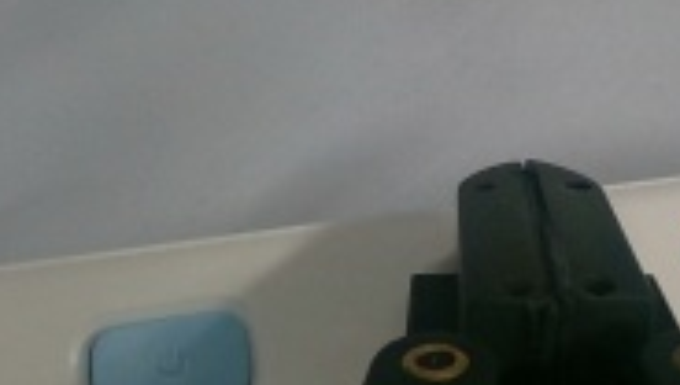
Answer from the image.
Prompt: Which is further into the scene, the spot at (242, 309) or the spot at (537, 42)?
Options: the spot at (537, 42) | the spot at (242, 309)
Response: the spot at (537, 42)

Prompt: What is the distance between the spot at (367, 209) and the spot at (537, 42), measured point to point?
Options: 26 mm | 51 mm | 102 mm | 201 mm
Response: 51 mm

Prompt: At what distance from the camera does the spot at (264, 142) appear?
Options: 144 mm | 280 mm
Response: 144 mm

